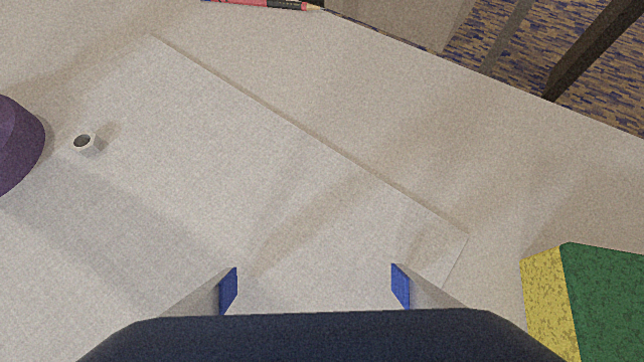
Need the left-right offset of the nut wrt the fingertips. Give it in centimeters. Leave out the unit. Use signs: + is right. -> -16.3
Should the jaws be shifted right to match up with the pencil? Yes or no? -> no
Is the spot at x=59, y=211 left or right of the gripper, and by how much in centimeters? Leave out the unit. Positive means right. -> -16.0
How far must I translate sideways so my jaws align with the spot at x=24, y=238 in centimeters? Leave out the unit. Positive means right. -> -17.4
Q: in the gripper's frame, how should the end effector translate to align with the spot at x=118, y=230 in centimeters? Leave out the unit. Positive means right and down. -> [-12.0, -2.2]
How far must the end effector move forward until its tips are level with the nut in centimeters? Leave out the unit. -> 5.3
